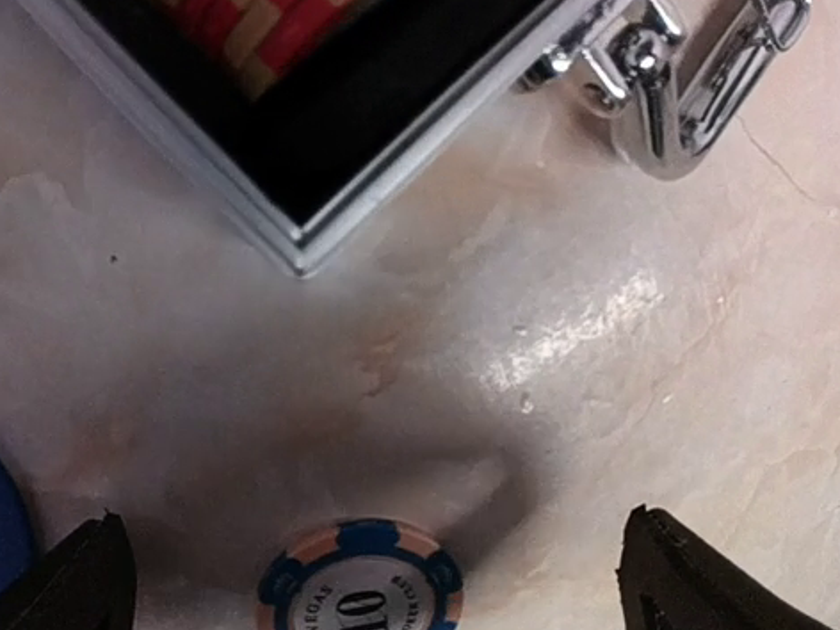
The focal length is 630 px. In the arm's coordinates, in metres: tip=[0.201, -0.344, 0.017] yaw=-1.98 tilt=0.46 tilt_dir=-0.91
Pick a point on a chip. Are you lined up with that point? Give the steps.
Chip: at (367, 595)
Spot straight below the gripper: (360, 527)
Error right in the image ≈ 0.001 m
Error up in the image ≈ -0.016 m
Image right, in the arm's axes = (cos(yaw), sin(yaw)) = (cos(-1.98), sin(-1.98)) = (-0.398, -0.917)
Image up, in the arm's axes = (-sin(yaw), cos(yaw)) = (0.917, -0.398)
Move = error right × image right + error up × image up = 0.001 × (-0.398, -0.917) + (-0.016) × (0.917, -0.398) = (-0.015, 0.005) m
Target = tip + move = (0.201, -0.344) + (-0.015, 0.005) = (0.186, -0.339) m
Length of the move = √((-0.015)² + 0.005²) = 0.016 m
Lined up (within 0.02 m)? 0.016 < 0.02, so yes
